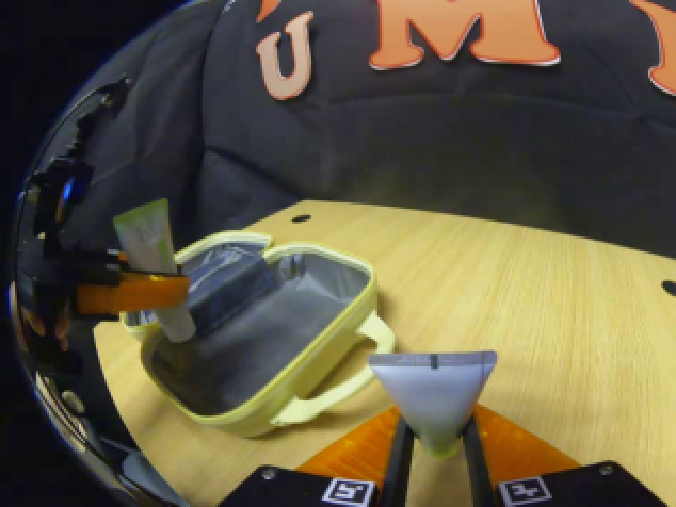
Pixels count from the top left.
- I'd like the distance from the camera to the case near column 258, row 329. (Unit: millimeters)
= 377
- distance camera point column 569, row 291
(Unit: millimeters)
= 308
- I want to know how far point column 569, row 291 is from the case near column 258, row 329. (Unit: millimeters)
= 442
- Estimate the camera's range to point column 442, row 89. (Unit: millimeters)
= 444
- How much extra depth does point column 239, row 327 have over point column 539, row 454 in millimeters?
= 320
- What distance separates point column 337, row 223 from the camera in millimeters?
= 695
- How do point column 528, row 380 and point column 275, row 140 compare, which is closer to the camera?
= point column 528, row 380
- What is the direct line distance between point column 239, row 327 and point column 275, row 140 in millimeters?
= 670
